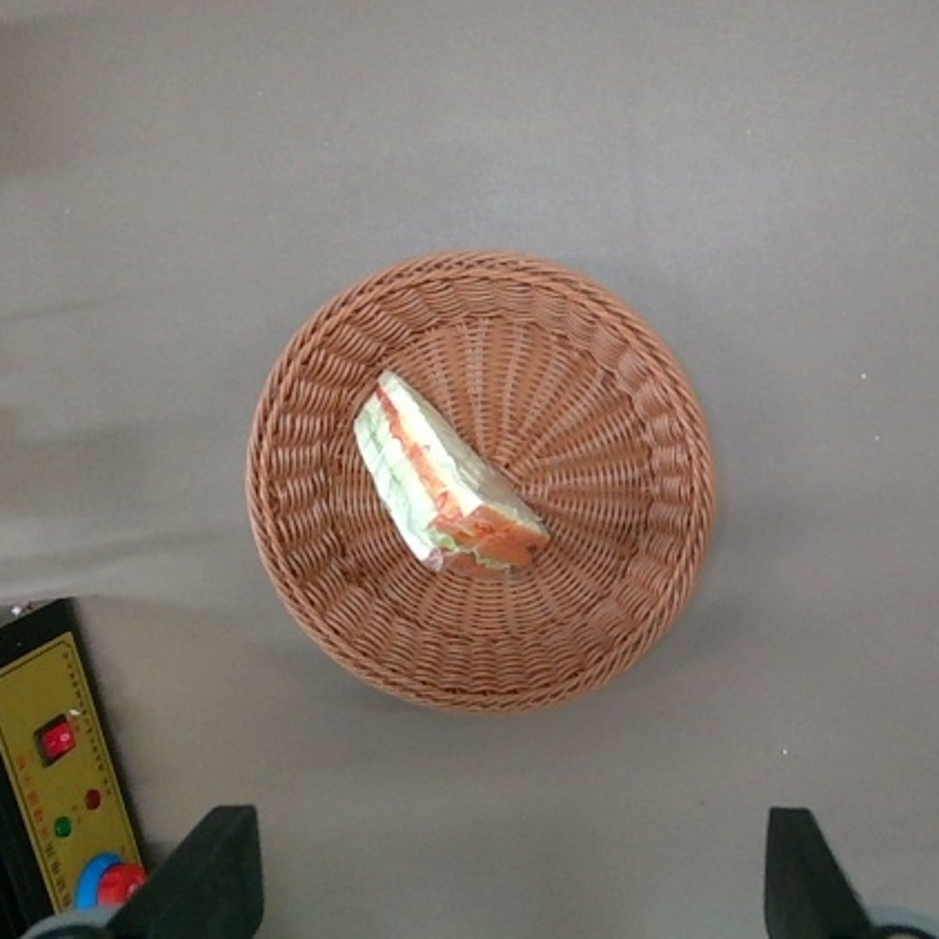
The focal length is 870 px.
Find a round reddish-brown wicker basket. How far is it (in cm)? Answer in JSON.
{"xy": [624, 601], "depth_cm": 58.0}
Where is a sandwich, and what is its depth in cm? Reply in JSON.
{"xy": [446, 479], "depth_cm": 48.0}
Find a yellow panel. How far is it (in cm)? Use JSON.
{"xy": [56, 768], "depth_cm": 56.4}
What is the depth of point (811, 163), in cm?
54.3
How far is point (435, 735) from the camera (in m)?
0.636
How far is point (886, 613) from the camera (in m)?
0.611
